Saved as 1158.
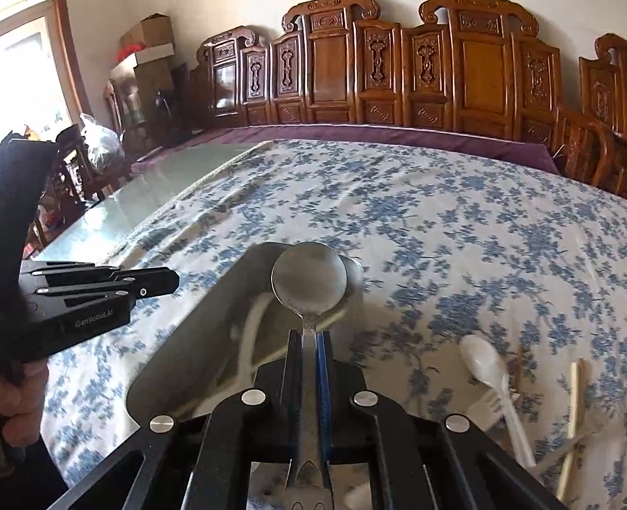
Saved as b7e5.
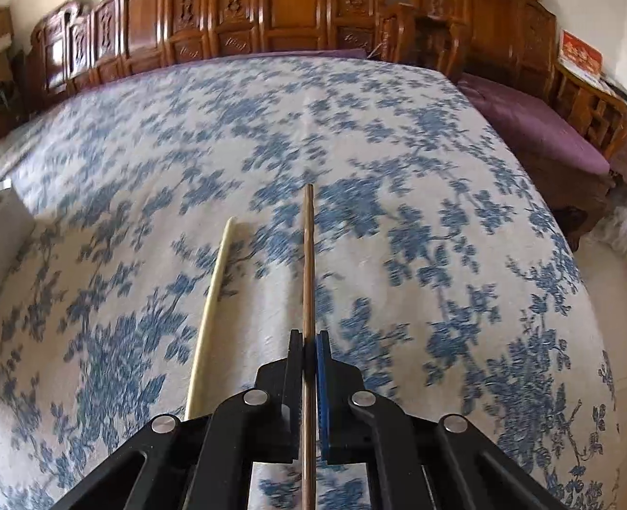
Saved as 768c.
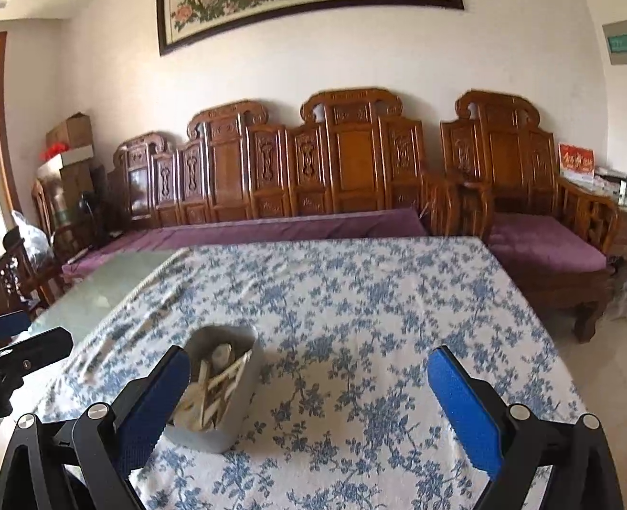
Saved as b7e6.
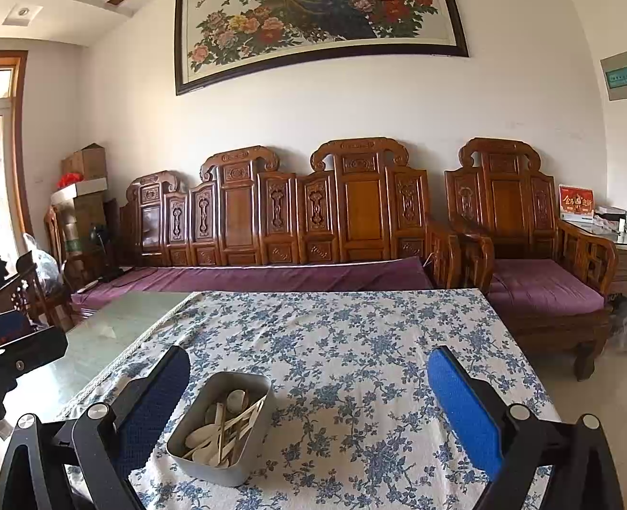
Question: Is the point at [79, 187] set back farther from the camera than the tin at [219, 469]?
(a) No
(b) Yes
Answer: (b)

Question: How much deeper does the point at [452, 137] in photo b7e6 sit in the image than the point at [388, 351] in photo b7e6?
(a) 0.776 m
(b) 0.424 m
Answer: (a)

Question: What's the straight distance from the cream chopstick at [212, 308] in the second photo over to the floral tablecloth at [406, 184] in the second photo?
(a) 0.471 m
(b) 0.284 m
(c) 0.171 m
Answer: (c)

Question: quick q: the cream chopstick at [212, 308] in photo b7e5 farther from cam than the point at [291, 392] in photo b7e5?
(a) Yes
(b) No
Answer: (a)

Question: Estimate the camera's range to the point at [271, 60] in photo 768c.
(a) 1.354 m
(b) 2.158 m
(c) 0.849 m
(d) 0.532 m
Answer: (a)

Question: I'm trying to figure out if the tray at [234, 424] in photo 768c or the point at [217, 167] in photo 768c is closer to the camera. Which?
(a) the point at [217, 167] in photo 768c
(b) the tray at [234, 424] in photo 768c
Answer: (b)

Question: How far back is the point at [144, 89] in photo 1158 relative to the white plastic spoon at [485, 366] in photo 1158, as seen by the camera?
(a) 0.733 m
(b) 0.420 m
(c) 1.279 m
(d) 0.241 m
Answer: (c)

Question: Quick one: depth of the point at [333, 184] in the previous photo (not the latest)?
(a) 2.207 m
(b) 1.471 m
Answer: (b)

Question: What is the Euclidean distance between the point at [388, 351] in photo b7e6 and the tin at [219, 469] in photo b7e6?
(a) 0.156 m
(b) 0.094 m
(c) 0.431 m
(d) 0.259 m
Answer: (c)

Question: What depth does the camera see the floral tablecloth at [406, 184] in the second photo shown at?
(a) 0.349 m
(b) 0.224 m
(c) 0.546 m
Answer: (b)

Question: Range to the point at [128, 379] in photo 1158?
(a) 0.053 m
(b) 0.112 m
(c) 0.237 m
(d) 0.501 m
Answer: (c)

